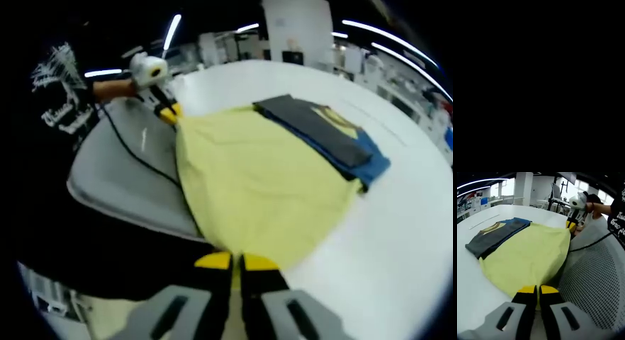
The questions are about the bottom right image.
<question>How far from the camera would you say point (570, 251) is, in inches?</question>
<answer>9 in</answer>
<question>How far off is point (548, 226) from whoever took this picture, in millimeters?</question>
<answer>365 mm</answer>
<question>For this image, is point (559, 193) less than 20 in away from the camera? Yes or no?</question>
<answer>no</answer>
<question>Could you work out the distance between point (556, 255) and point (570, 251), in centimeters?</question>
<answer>8 cm</answer>
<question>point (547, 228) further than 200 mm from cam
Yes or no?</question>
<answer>yes</answer>
